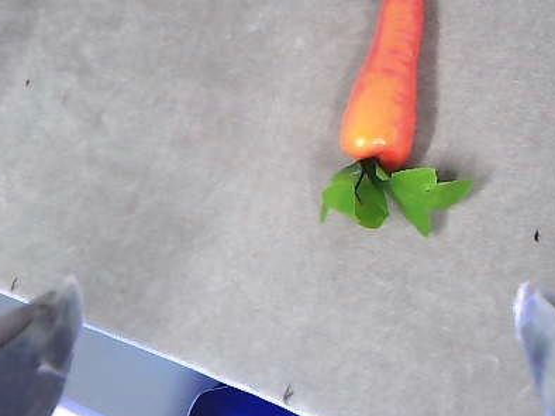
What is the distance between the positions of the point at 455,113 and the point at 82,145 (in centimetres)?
26.3

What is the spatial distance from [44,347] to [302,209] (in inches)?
10.94

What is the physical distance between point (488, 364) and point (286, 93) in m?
0.203

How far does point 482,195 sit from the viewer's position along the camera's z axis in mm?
347

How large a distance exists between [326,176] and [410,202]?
0.208ft

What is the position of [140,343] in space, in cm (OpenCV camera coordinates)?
(-8.6, 8.4, 40.6)

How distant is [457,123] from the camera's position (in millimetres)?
362

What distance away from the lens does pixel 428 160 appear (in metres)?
0.364

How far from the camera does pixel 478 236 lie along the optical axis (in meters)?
0.343

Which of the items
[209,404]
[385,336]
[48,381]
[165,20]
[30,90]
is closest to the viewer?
[48,381]

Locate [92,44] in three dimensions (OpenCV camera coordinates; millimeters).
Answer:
(-140, -124, 482)

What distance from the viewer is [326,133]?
0.392 m

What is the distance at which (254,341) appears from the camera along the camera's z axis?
1.240 feet

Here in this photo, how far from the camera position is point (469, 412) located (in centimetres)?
32.4

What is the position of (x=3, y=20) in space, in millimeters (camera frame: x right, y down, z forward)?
(-224, -154, 525)

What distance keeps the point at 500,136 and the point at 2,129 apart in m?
0.366

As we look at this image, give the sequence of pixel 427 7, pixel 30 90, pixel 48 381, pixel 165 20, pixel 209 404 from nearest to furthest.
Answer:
pixel 48 381
pixel 427 7
pixel 165 20
pixel 30 90
pixel 209 404

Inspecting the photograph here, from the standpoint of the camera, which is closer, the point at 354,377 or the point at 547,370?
the point at 547,370

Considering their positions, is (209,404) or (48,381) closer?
(48,381)

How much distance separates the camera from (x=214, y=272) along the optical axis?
0.398 m

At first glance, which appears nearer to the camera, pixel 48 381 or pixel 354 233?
pixel 48 381

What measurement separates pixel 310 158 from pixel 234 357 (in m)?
0.128

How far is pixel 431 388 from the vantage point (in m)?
0.334
